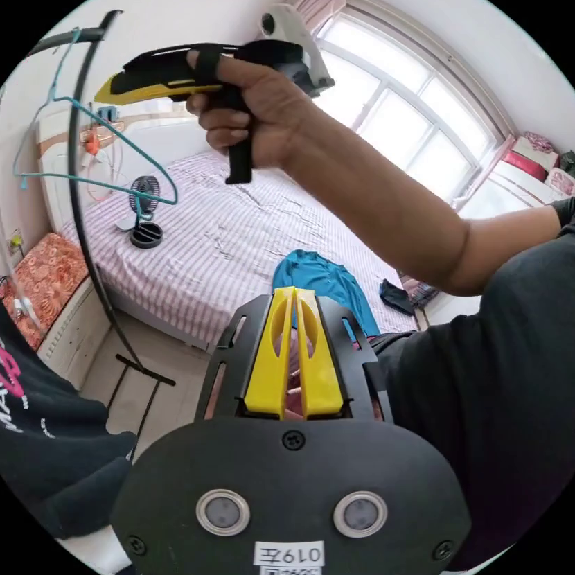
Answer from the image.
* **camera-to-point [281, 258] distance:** 53.3 in
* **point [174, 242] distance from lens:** 38.9 in
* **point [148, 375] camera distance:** 40.7 in
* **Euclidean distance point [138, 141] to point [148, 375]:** 64.2 in
